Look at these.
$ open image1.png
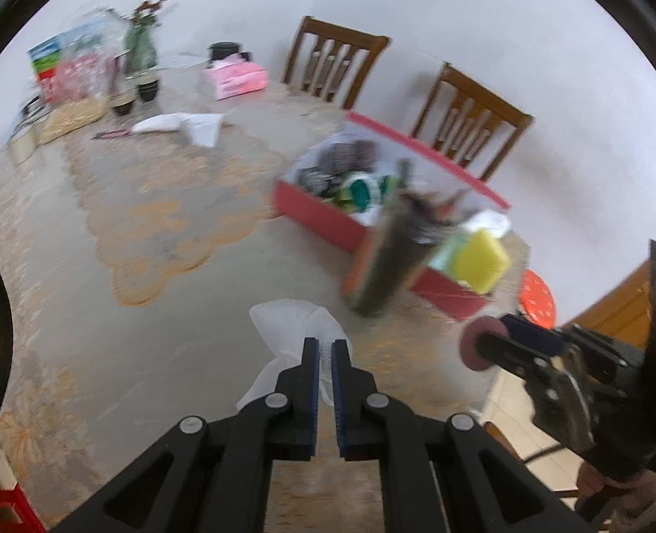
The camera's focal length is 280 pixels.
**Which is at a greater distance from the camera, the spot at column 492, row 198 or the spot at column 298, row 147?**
the spot at column 298, row 147

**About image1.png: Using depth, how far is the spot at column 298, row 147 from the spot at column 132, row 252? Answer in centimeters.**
around 30.4 centimetres

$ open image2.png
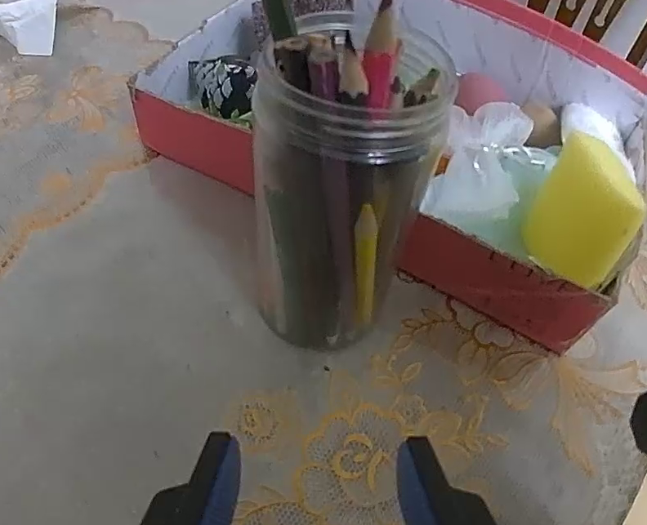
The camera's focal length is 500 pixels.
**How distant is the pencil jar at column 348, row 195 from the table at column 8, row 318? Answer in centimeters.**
around 19.2 centimetres

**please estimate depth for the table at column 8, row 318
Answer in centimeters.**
around 22.2 centimetres

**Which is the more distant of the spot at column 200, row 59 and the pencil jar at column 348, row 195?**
the spot at column 200, row 59

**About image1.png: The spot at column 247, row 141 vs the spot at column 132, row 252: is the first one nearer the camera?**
nope

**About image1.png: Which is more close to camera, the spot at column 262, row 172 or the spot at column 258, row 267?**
the spot at column 258, row 267

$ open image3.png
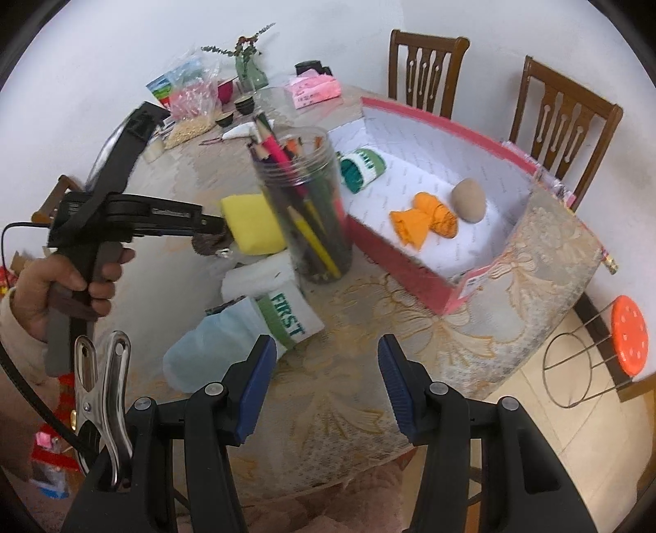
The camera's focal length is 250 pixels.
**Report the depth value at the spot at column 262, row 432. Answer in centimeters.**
around 17.8 centimetres

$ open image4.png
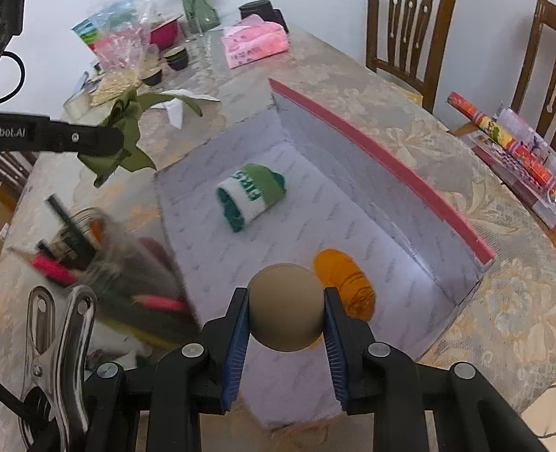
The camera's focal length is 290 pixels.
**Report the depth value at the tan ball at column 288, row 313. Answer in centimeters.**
around 10.7 centimetres

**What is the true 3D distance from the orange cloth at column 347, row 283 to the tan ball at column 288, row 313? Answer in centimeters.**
around 10.0 centimetres

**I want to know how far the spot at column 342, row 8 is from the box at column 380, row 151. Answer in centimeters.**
around 128.9 centimetres

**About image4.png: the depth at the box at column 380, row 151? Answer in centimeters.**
around 18.3 centimetres

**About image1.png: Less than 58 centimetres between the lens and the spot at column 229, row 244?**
yep

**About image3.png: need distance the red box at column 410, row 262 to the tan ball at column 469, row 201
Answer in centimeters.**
around 11.8 centimetres

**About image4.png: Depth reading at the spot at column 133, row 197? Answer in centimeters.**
around 35.9 centimetres

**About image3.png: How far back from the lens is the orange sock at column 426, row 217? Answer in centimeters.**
around 23.5 centimetres

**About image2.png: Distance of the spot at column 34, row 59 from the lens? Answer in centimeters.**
around 35.5 centimetres

